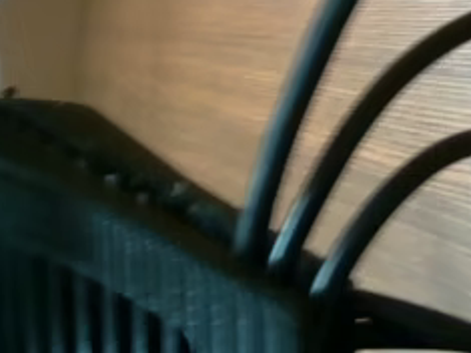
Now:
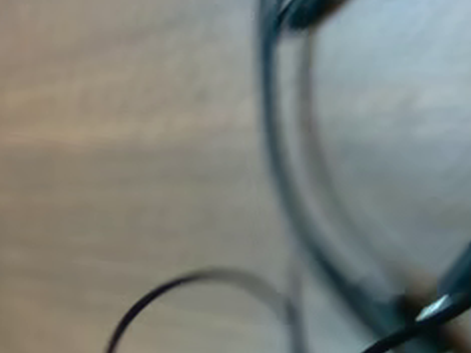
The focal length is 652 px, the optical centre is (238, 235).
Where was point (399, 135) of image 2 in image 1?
out of view
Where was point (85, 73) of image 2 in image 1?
[352, 82]
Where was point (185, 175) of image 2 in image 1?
[426, 222]
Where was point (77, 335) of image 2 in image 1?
hidden
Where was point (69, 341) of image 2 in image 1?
hidden
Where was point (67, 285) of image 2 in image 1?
hidden
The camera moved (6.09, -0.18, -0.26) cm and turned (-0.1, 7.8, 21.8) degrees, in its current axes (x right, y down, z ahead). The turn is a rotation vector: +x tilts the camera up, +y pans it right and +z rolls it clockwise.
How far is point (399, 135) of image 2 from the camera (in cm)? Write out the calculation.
Same point in image 1: out of view, so can't triangulate
Depth by eye ≈ 20.7 cm
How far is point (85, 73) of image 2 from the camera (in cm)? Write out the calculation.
Same point in image 1: (352, 82)
Lens distortion: small
With the camera's turn undone = (352, 82) rotated by (0.1, -7.8, -21.8) degrees = (200, 68)
Shift in x = 200 - 85 = 115 px
Pixels from centre = 200 - 238 = -38 px
Depth = (focal length × move right - pixels from centre × move ahead) / shift = (652 × 6.09 - (-38) × (-0.26)) / 115 = (3970.68 - 9.88) / 115 = 3960.8 / 115 = 34.4 cm
